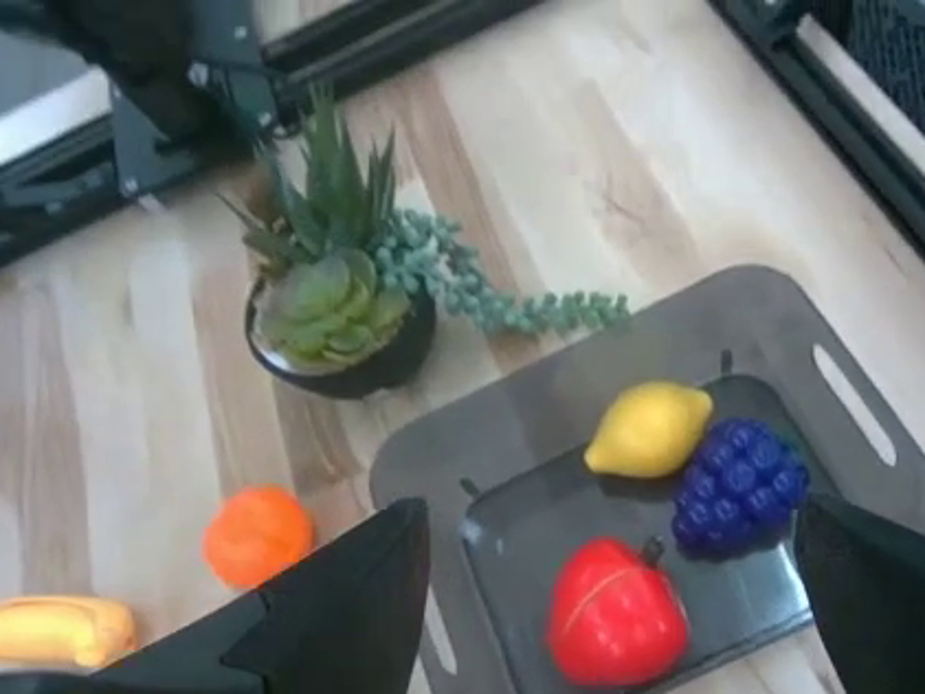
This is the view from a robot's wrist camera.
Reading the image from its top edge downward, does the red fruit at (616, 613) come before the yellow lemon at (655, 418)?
no
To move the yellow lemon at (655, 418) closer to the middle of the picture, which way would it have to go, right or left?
left
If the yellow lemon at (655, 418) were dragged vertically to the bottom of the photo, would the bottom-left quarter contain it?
no
